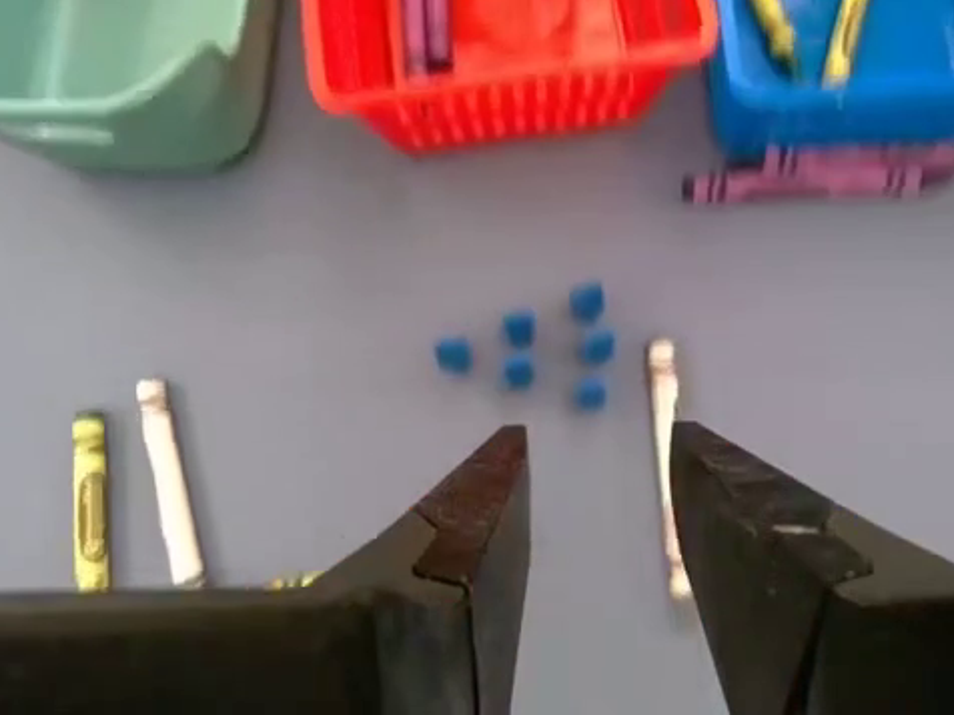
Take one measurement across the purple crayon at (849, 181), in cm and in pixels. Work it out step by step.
Physical size ≈ 9.1 cm
Edge pixels: (682, 187), (946, 179)
Size in pixels = √((946 - 682)² + (187 - 179)²) = 264 px
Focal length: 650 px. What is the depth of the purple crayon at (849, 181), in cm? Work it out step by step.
Distance = focal length · physical size / size in pixels = 650 · 9.1 / 264 = 22.4 cm
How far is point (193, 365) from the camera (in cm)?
22.1
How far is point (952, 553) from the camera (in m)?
0.20
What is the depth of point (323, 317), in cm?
22.3
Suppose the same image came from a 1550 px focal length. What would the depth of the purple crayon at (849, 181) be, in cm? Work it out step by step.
Distance = focal length · physical size / size in pixels = 1550 · 9.1 / 264 = 53.4 cm
